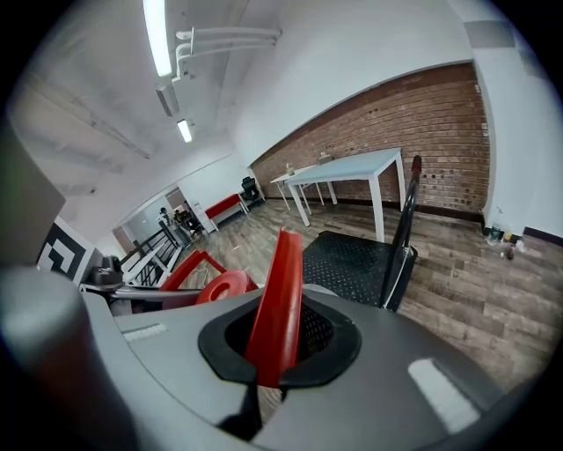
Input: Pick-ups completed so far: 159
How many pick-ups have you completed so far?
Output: 159 pick-ups
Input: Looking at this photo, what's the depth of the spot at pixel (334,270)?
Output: 0.90 metres.
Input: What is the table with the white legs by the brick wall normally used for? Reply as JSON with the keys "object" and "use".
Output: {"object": "table", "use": "holding things or working at"}
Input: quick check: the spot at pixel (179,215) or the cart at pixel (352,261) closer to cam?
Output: It's the cart at pixel (352,261).
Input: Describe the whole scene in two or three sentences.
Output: A fisheye camera looks across a room with greyish-brown wood-look flooring, white walls and a section of exposed brick. Close to the camera are grey and black gripper parts and a red piece, with a black textured platform and its upright handle just beyond. Further back are light-topped tables with white legs, a dark chair and other furniture, under bright ceiling lights.
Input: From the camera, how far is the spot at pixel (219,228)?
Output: 4.03 metres, roughly.
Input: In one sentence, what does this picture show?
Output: It is a wide-angle view of an indoor room with a wood-look floor, light-coloured tables along a part-brick wall, a black platform with an upright handle, and a red object in front of the camera.
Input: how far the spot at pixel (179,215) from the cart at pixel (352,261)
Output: Straight line: 5.61 metres.
